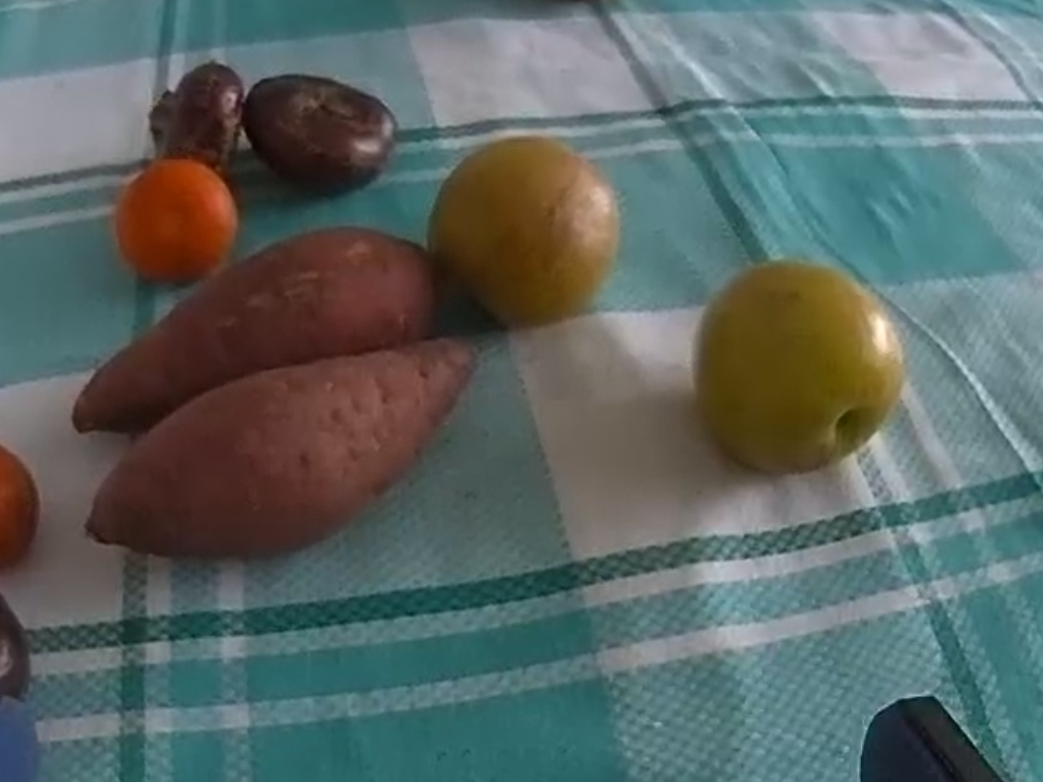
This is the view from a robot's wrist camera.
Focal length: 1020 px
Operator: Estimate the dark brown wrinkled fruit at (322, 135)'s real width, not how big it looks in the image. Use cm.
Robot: 4.7 centimeters
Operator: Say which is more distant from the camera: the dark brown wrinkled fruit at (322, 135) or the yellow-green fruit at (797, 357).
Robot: the dark brown wrinkled fruit
